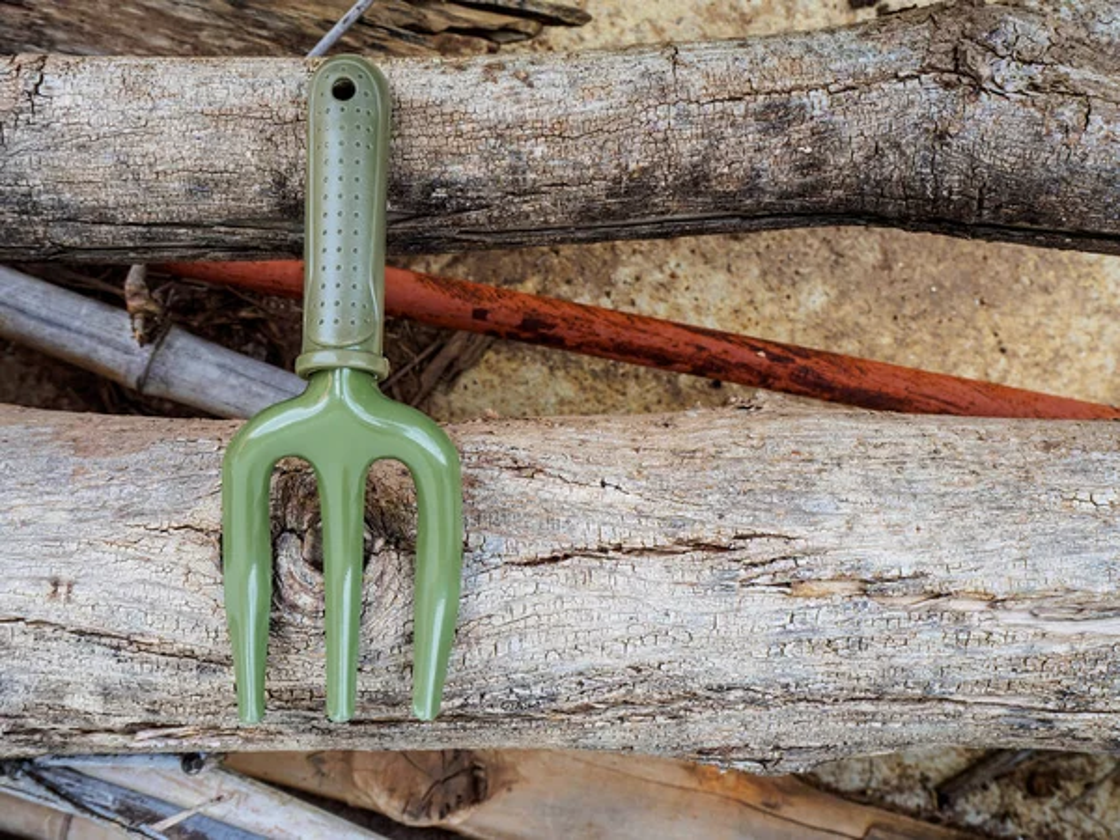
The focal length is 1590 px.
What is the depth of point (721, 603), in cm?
66.7
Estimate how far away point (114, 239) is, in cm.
71.2
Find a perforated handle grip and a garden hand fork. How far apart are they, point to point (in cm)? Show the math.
Perforated handle grip: pixel (344, 217), depth ≈ 63.8 cm
Garden hand fork: pixel (340, 420), depth ≈ 63.1 cm
Offset across the image ≈ 8.2 cm
Depth offset = 63.8 − 63.1 = 0.7 cm
Distance = √(offset across the image² + depth offset²) = √(8.2² + 0.7²) = 8.2 cm
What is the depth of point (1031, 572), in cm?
66.3
